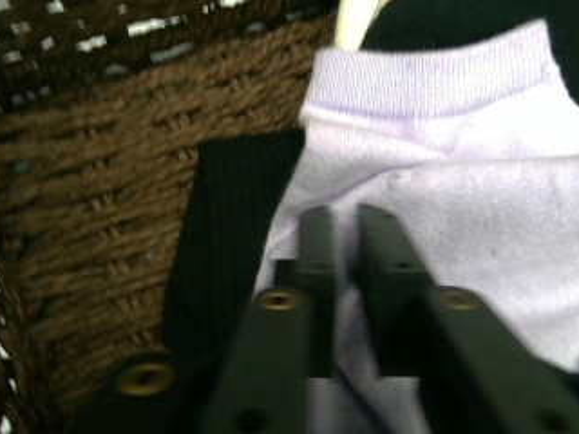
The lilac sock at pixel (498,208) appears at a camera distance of 8.6 centimeters.
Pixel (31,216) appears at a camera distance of 12.7 centimeters.
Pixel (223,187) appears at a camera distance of 12.0 centimeters.
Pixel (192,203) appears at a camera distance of 12.5 centimeters.
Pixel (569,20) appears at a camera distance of 11.2 centimeters.
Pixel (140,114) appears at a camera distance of 13.4 centimeters.
